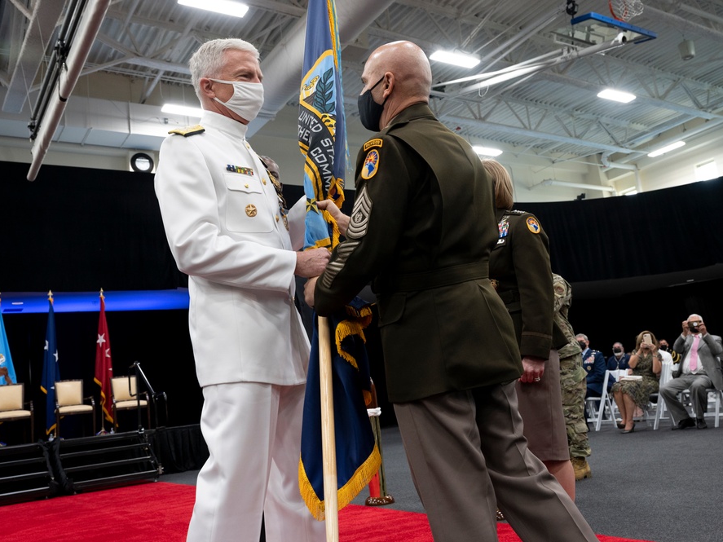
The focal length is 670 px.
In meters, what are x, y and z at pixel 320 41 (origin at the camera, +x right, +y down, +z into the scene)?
(-0.13, -0.72, 2.07)

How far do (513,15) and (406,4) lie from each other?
1.93 meters

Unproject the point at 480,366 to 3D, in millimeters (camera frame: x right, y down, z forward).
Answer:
(259, 207, 1451)

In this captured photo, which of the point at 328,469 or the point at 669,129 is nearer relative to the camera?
the point at 328,469

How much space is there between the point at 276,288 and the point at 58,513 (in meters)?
4.75

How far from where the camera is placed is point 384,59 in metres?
1.67

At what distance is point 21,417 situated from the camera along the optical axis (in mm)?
7745

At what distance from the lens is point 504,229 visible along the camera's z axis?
2.47 m

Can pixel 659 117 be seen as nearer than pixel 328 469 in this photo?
No

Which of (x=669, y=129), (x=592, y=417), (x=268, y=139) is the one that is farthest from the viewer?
(x=669, y=129)

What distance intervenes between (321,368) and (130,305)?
9.89 m

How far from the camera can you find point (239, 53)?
1876 mm

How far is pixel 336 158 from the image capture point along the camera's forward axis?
1970mm

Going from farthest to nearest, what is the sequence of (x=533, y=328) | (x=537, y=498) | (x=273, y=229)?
(x=533, y=328) → (x=273, y=229) → (x=537, y=498)

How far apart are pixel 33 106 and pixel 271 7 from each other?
3.82 m

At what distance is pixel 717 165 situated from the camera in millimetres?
14510

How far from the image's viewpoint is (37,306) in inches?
395

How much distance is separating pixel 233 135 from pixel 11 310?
31.9 ft

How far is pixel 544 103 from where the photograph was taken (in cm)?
1326

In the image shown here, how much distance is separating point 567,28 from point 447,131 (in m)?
9.97

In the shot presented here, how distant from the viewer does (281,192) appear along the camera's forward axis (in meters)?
2.00

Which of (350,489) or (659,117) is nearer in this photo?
(350,489)

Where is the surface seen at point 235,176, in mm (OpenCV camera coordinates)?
(-330, -248, 1741)
